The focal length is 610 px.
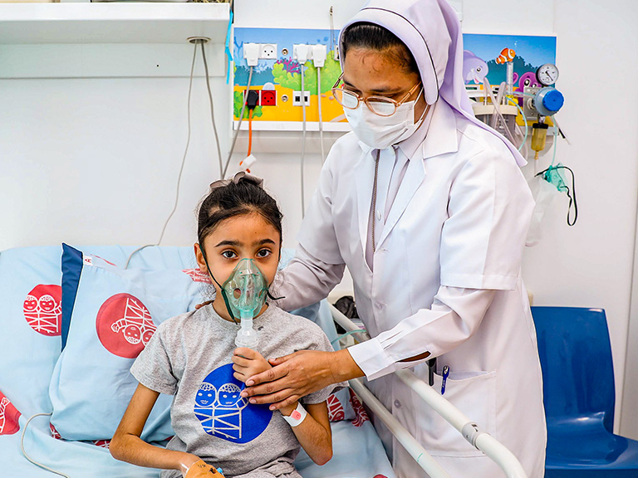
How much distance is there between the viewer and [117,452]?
1330 millimetres

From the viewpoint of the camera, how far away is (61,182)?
7.36ft

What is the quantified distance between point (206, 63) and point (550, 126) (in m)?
1.31

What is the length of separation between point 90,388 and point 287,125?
1.12 meters

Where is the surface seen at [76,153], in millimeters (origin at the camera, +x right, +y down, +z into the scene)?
(-906, -318, 2239)

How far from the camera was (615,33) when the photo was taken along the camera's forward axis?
2486mm

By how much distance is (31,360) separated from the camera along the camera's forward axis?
1.77 meters

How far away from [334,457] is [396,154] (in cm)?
78

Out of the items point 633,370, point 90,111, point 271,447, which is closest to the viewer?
point 271,447

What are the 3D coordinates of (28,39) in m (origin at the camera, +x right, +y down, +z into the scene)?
(-1.03, -0.71, 2.12)

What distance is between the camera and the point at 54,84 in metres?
2.20

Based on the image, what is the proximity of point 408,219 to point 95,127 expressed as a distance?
1.35m

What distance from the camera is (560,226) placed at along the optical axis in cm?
256

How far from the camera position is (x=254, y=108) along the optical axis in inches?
86.1

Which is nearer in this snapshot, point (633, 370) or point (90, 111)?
point (90, 111)

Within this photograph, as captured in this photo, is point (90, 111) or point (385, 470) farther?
point (90, 111)

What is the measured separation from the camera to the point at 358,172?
5.36 feet

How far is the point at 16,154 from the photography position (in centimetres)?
221

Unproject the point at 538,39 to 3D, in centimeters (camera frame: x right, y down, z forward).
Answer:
(82, -75, 235)

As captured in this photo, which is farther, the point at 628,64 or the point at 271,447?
the point at 628,64

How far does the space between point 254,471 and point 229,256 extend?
0.47 m

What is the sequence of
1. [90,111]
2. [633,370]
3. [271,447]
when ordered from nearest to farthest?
[271,447] < [90,111] < [633,370]

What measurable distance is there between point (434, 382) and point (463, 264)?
12.8 inches
